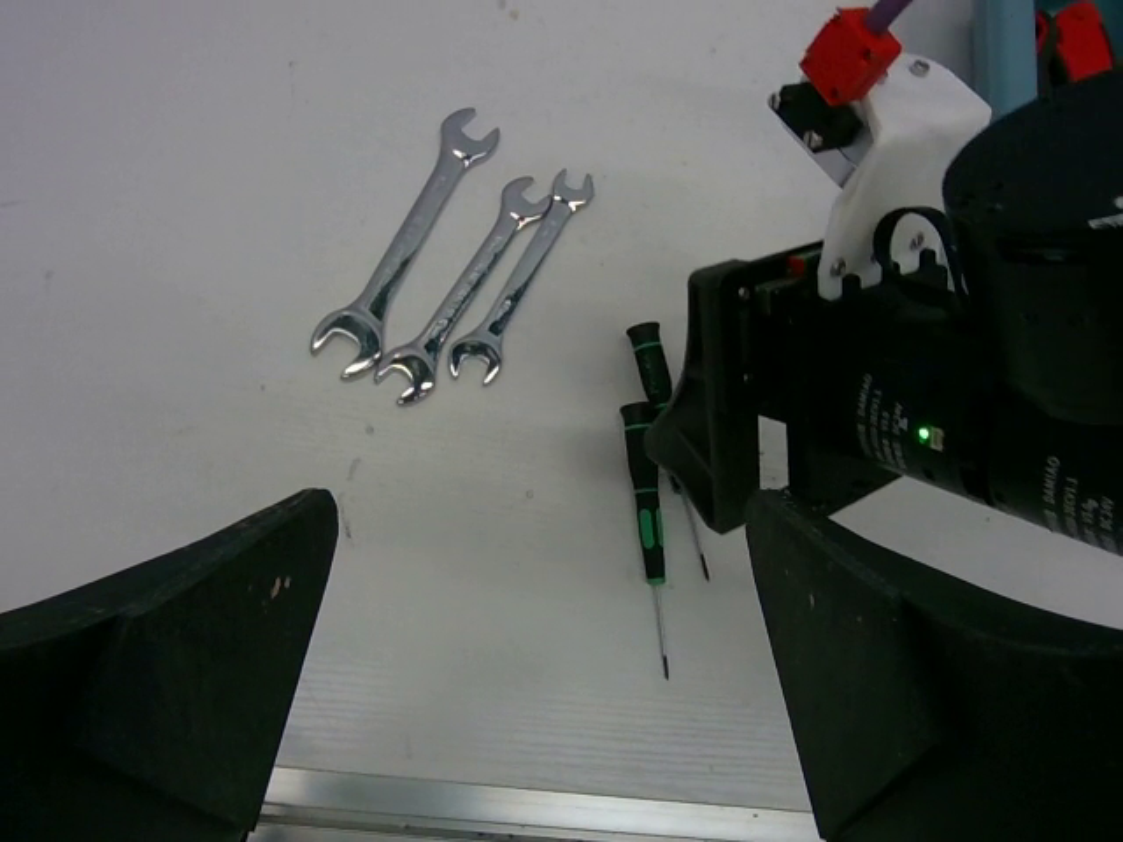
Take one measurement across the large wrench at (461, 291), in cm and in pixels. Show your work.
True size ≈ 12.8 cm
Opposite edges: (405, 377), (524, 198)
Apparent size = √((524 - 405)² + (377 - 198)²) = 215 px
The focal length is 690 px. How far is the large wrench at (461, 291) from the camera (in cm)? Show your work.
Depth = focal length · true size / apparent size = 690 · 12.8 / 215 = 41.1 cm
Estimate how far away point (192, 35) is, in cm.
40.0
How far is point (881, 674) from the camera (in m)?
0.087
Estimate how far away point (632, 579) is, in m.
0.367
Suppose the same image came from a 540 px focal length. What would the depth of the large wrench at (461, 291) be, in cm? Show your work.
Depth = focal length · true size / apparent size = 540 · 12.8 / 215 = 32.1 cm
